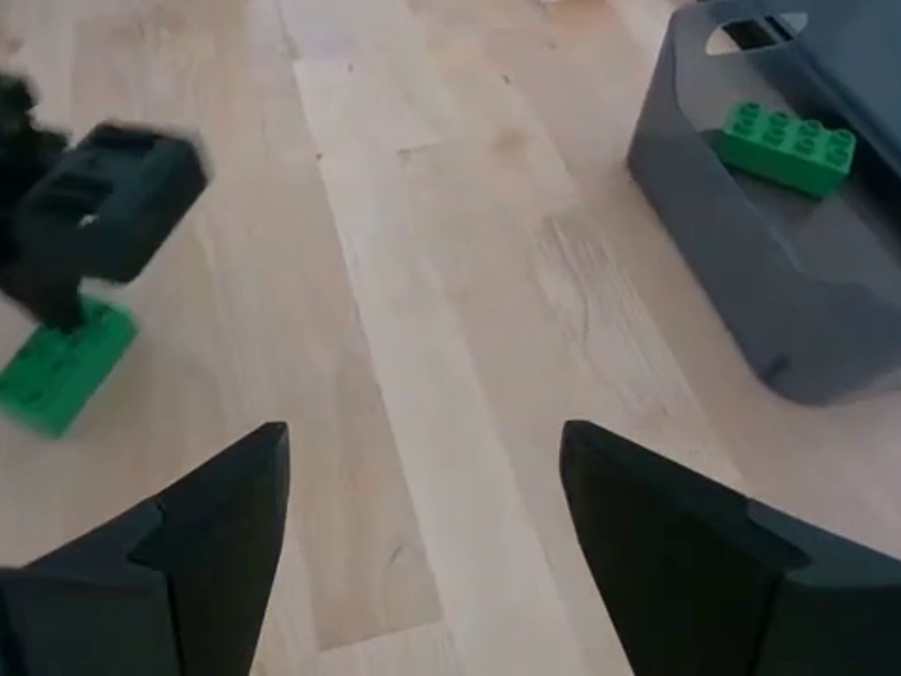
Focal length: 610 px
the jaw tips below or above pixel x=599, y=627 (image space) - above
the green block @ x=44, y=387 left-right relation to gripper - left
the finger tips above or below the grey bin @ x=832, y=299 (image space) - below
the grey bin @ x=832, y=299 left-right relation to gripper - right
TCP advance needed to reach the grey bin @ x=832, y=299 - 12.4 cm
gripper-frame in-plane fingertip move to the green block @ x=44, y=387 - 14.1 cm left, 4.8 cm down
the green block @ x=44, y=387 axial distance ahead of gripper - 12.9 cm
